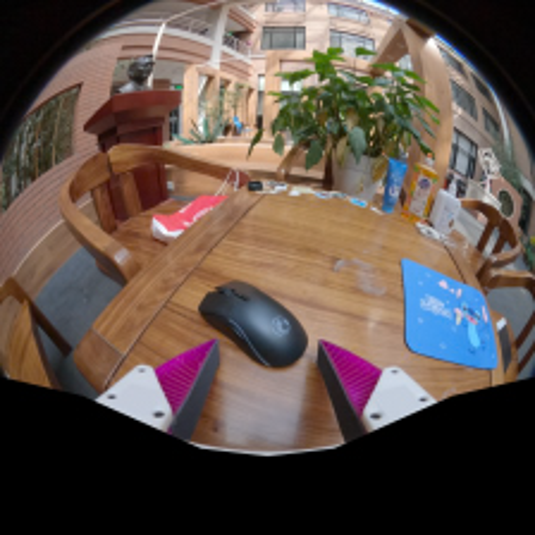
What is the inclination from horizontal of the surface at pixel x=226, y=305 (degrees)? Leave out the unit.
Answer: 23
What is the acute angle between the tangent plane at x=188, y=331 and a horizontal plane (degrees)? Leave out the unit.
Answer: 0
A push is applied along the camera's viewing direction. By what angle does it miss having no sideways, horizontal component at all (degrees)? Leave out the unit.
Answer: 50
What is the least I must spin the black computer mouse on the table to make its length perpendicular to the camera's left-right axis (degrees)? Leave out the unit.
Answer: 57
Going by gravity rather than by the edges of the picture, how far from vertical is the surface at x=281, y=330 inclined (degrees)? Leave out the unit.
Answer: 64
